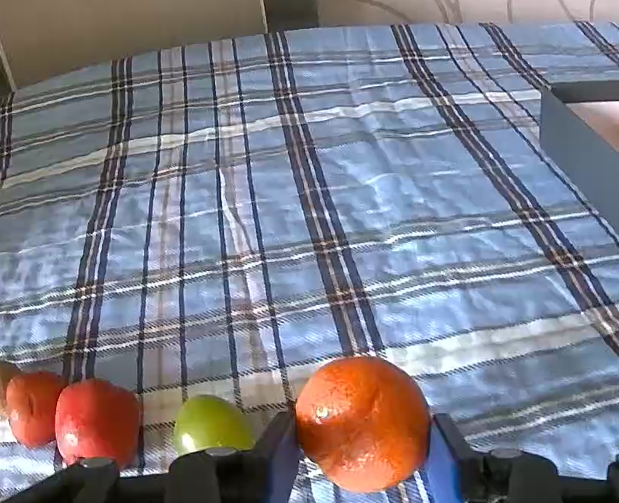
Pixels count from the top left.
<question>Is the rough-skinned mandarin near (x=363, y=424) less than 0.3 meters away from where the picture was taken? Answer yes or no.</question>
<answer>yes</answer>
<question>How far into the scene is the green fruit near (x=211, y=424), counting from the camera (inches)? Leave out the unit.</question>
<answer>6.8</answer>
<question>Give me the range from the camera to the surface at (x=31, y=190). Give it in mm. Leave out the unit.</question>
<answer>363</answer>
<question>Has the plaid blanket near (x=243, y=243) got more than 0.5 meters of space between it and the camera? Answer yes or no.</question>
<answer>no</answer>
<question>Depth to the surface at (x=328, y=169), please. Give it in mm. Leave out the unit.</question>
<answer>329</answer>
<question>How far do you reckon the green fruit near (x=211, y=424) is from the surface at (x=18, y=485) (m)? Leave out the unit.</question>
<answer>0.096</answer>
